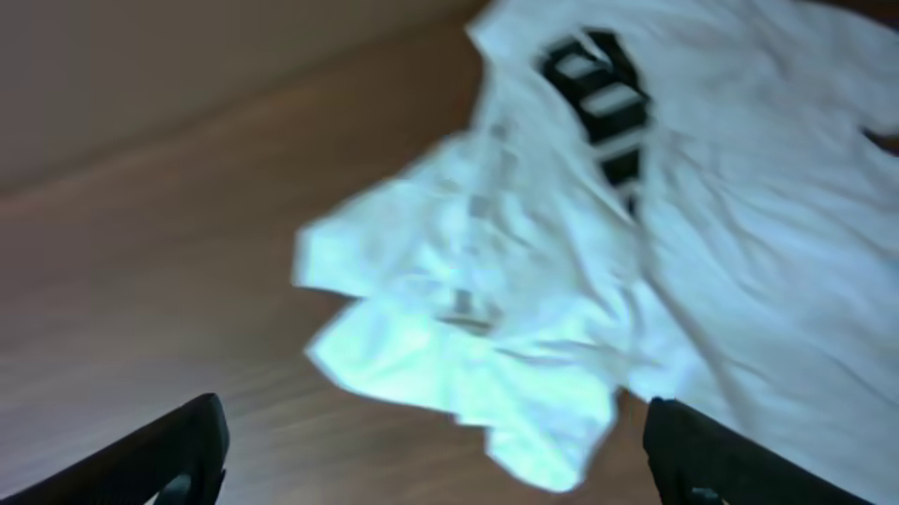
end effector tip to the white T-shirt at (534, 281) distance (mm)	170
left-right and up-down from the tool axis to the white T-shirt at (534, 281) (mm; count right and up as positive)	49, -51
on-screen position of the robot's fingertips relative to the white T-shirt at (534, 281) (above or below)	below
